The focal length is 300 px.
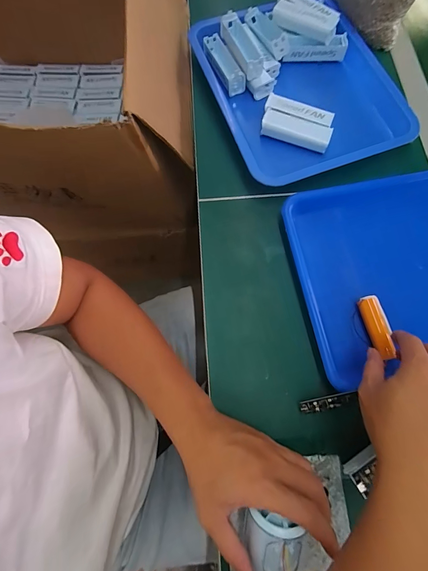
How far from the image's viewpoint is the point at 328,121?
1.356 feet

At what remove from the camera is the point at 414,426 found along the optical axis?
0.755ft

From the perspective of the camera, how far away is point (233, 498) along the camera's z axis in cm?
28.7

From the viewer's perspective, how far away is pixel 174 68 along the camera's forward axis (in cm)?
43.7

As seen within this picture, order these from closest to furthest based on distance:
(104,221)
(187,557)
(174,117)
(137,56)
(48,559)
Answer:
(48,559), (137,56), (174,117), (187,557), (104,221)

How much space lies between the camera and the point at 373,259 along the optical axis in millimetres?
455

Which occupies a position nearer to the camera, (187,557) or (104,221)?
(187,557)

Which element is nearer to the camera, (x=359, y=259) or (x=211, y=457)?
(x=211, y=457)

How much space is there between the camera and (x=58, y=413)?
11.89 inches

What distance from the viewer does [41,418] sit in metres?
0.27

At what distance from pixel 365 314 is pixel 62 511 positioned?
0.35 meters

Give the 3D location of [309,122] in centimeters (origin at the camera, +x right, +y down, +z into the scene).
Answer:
(14.3, -24.4, 41.2)

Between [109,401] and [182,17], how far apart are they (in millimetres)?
607

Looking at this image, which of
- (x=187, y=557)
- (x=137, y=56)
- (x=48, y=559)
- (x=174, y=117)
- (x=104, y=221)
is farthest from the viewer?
(x=104, y=221)

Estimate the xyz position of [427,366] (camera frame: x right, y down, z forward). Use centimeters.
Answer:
(17.6, 6.3, 24.6)

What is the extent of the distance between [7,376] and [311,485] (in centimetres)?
27.1

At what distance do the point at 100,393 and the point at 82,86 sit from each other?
68.5cm

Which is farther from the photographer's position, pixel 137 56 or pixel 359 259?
pixel 359 259

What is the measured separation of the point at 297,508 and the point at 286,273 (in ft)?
0.79

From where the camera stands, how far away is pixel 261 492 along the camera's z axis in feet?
0.92

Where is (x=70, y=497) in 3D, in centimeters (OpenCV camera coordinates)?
(-12.7, 18.6, 30.5)

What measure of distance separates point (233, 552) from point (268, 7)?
70.7cm

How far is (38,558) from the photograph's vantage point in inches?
10.54
